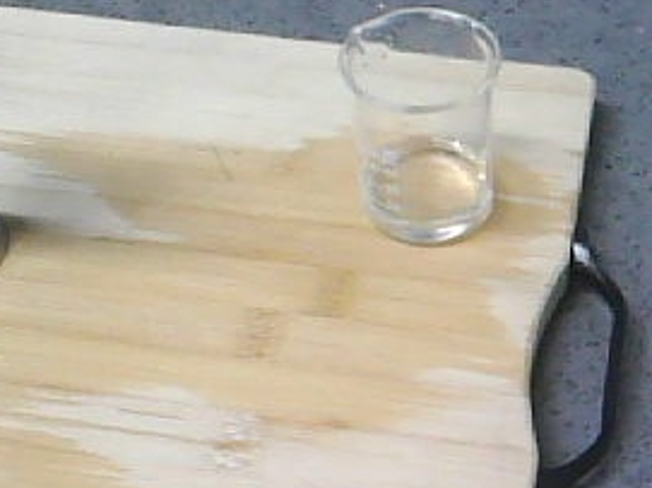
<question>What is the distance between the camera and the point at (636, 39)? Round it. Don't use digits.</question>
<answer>Forty-eight centimetres</answer>
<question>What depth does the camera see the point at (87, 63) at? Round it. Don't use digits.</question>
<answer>Forty-seven centimetres</answer>
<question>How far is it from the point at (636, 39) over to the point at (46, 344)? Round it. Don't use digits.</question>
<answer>Twenty-seven centimetres</answer>
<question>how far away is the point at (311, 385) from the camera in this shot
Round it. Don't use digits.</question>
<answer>Thirty-five centimetres</answer>
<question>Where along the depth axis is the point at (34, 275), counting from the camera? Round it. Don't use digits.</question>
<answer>Thirty-nine centimetres</answer>
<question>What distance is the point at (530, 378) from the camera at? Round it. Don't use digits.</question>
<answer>Thirty-four centimetres</answer>
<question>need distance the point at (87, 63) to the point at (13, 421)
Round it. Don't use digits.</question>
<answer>Seventeen centimetres</answer>
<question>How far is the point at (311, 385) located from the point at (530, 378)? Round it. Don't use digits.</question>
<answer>Six centimetres</answer>
